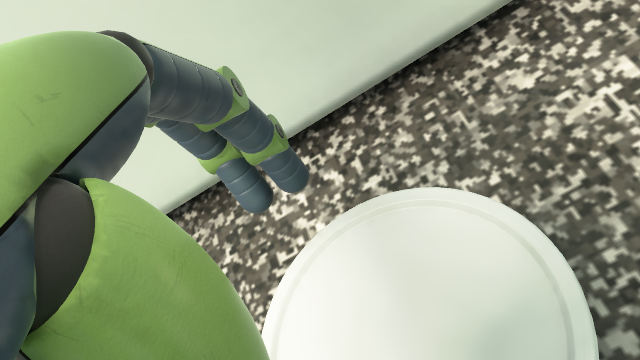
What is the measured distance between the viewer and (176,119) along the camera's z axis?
15.7 cm

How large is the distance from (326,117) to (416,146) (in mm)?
70

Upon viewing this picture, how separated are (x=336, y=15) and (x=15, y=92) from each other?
0.23 m

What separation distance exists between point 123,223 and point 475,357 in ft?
0.39

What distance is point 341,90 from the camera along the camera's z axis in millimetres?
338

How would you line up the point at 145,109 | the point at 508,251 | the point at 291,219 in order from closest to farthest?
the point at 145,109, the point at 508,251, the point at 291,219

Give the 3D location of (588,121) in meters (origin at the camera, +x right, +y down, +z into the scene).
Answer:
(0.133, -0.029, 0.287)

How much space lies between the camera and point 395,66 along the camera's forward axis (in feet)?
1.11

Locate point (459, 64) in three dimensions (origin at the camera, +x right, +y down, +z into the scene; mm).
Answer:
(82, -68, 341)

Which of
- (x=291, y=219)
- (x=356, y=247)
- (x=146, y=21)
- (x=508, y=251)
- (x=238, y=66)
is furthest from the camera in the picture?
(x=291, y=219)

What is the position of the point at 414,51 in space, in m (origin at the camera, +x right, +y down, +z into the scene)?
(0.054, -0.074, 0.333)

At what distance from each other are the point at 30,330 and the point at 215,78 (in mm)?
101

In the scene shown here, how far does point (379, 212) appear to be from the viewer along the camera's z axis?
0.20m

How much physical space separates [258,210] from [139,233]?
146mm

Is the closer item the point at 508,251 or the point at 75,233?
the point at 75,233

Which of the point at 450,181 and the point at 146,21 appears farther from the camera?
the point at 450,181

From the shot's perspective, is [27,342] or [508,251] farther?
[508,251]

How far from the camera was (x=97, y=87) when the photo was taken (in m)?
0.10

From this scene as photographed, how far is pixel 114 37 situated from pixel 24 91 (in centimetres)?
4.4

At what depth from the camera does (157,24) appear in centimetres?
27.2

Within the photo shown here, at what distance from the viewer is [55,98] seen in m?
0.09

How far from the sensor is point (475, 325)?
16.7 centimetres

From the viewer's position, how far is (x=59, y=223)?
0.07 metres
